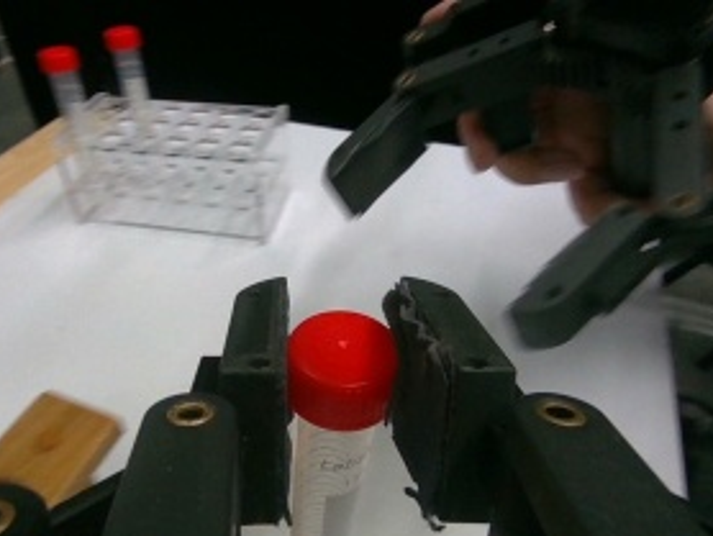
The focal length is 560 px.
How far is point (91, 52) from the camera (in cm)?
124.4
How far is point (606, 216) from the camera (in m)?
0.141
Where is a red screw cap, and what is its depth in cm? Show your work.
Location: (339, 342)
Endpoints: (338, 430), (346, 314)
Apparent size = sqrt((346 - 338)^2 + (430 - 314)^2) = 116 px
Actual size ≈ 1.8 cm
Depth = focal length * actual size / apparent size = 560 * 1.8 / 116 = 8.7 cm
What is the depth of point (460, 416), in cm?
7.2
